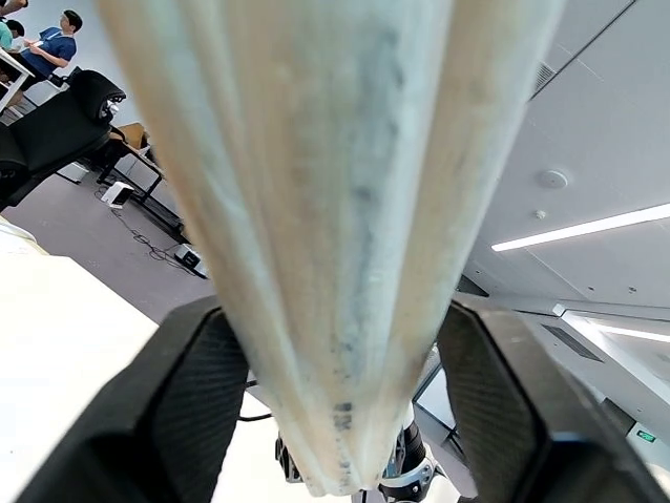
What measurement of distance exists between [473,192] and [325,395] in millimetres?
56

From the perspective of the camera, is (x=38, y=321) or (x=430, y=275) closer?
(x=430, y=275)

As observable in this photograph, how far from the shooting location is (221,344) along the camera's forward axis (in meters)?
0.069

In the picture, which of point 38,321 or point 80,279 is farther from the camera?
point 80,279

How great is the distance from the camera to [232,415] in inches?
2.82

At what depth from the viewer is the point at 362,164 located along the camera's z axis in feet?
0.140

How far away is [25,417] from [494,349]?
0.435 metres

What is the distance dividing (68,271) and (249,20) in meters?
0.727

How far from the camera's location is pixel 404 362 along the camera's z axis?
0.237 feet

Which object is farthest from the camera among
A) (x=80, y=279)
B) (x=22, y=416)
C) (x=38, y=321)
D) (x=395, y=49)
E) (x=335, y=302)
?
(x=80, y=279)

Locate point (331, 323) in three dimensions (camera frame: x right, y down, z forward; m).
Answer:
(-0.001, 0.014, 0.061)

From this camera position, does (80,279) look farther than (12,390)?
Yes

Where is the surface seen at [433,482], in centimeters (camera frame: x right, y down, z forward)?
(10.2, 24.0, 31.4)

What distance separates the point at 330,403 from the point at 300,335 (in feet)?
0.085

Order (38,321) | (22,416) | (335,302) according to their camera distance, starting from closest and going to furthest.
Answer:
(335,302) < (22,416) < (38,321)

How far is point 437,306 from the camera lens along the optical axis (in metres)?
0.065

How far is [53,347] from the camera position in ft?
1.330

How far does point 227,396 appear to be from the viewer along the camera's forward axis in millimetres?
69

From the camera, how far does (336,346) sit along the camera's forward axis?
0.213 ft

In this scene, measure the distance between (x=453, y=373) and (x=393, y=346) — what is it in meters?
0.019

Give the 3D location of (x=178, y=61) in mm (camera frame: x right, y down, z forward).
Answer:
(-18, -21, 38)

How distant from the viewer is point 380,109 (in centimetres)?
3.9

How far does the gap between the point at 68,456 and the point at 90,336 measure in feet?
1.779
